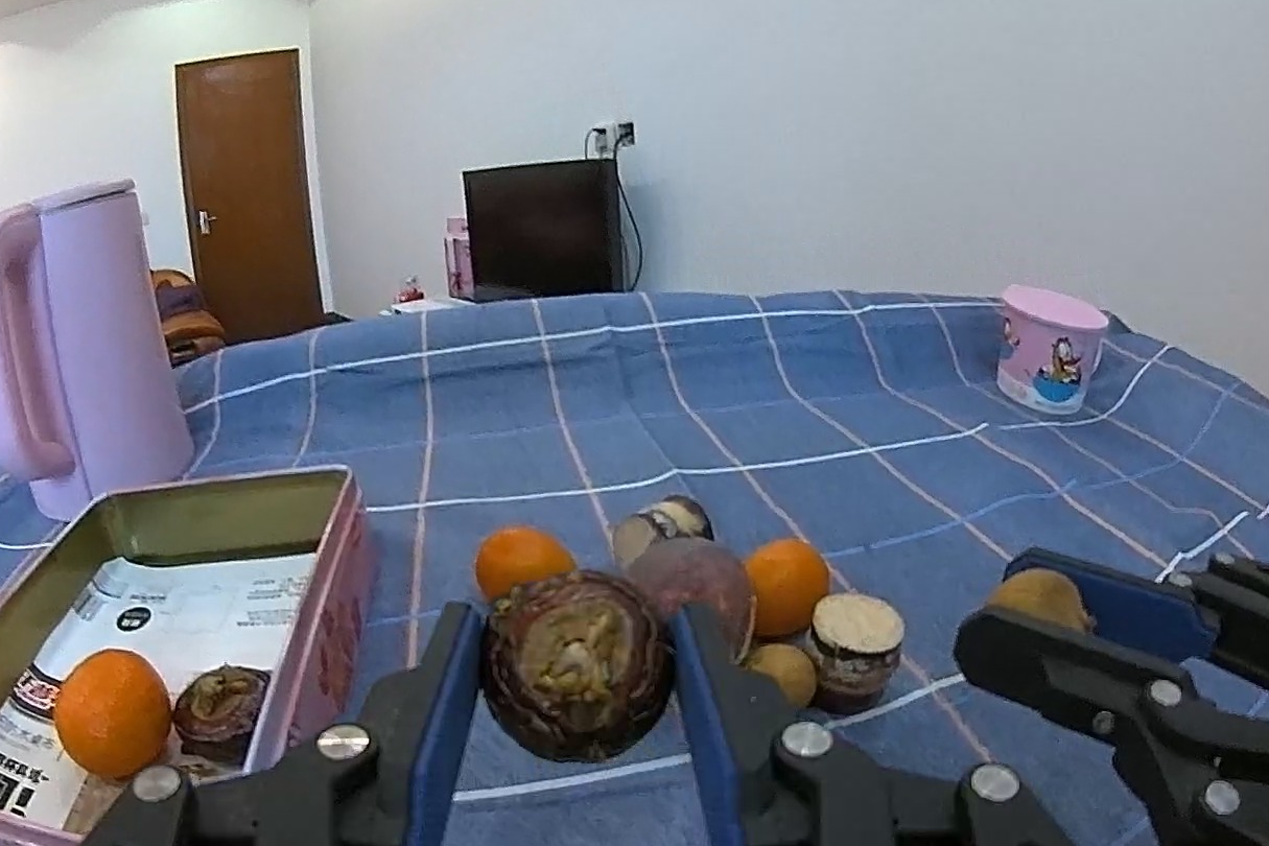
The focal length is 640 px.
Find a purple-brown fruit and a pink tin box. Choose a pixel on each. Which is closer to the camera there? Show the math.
Purple-brown fruit: at (579, 665), depth ≈ 10.5 cm
Pink tin box: at (300, 529), depth ≈ 28.6 cm
Depths: 10.5 < 28.6
Closer: purple-brown fruit
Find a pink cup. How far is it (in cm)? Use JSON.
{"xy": [1054, 335], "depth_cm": 39.5}
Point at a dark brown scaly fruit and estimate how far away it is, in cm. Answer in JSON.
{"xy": [218, 708], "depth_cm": 17.2}
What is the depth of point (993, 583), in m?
0.239
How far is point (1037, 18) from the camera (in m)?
0.722
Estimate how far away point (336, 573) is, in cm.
21.9
